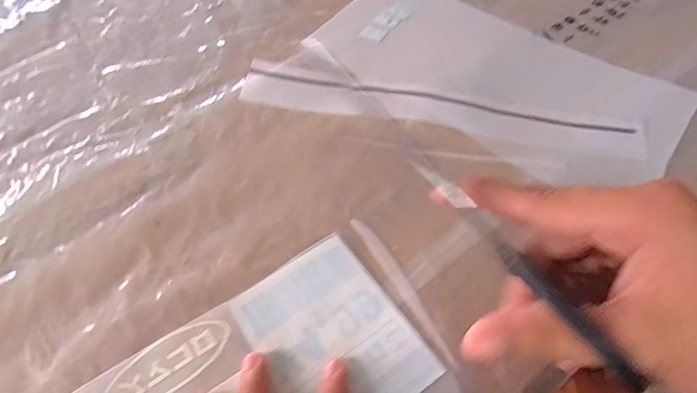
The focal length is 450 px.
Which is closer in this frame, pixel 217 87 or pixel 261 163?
pixel 261 163

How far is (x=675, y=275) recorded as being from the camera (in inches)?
6.26

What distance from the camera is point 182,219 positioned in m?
0.29

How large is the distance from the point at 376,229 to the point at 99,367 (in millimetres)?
170

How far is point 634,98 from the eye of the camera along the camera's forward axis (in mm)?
335

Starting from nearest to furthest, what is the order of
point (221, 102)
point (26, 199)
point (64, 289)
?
point (64, 289)
point (26, 199)
point (221, 102)

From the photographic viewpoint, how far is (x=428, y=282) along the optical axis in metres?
0.26

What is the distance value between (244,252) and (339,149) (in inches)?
3.86

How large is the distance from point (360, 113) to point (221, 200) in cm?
11.8

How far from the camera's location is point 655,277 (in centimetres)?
16.3

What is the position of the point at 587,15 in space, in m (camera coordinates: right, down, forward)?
(0.213, -0.161, 0.402)

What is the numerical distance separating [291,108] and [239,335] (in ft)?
0.56

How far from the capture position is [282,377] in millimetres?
232

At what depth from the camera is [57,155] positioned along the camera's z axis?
12.66 inches

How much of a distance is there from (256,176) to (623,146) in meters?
0.25

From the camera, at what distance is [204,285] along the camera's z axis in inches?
10.43

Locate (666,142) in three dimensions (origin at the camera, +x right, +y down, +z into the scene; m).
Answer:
(0.213, -0.036, 0.303)

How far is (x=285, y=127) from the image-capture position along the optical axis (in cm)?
32.9

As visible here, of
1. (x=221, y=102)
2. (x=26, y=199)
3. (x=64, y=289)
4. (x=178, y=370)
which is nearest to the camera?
(x=178, y=370)

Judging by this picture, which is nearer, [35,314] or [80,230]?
[35,314]

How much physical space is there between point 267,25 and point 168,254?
22.9cm

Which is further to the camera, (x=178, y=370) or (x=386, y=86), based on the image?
(x=386, y=86)

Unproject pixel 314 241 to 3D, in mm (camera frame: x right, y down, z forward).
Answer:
(-21, 27, 277)
